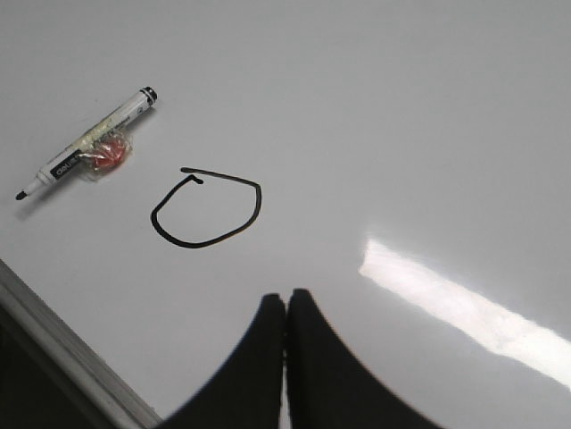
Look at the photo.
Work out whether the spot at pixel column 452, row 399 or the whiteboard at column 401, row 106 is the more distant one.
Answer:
the whiteboard at column 401, row 106
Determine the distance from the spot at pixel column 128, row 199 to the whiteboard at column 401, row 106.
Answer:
They're about 24.7 cm apart.
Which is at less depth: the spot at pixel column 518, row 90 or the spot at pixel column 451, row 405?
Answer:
The spot at pixel column 451, row 405 is in front.
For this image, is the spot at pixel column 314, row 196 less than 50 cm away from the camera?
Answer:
Yes
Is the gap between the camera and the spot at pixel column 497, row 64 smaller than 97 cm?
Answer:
Yes
